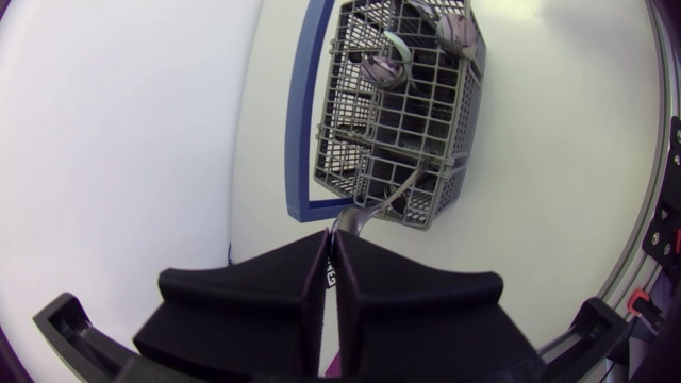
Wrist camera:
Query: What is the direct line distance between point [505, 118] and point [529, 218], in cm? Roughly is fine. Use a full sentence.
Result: The direct distance between point [505, 118] and point [529, 218] works out to 12 centimeters.
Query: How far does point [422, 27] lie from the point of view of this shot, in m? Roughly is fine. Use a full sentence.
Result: Point [422, 27] appears at a camera distance of 0.18 meters.
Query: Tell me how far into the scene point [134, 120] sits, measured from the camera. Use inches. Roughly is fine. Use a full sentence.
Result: The camera sees point [134, 120] at a depth of 18 inches.
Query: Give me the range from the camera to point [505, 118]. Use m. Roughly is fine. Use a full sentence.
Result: The camera is separated from point [505, 118] by 0.23 meters.
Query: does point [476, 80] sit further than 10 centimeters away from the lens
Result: yes
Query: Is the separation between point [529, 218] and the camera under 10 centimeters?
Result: no
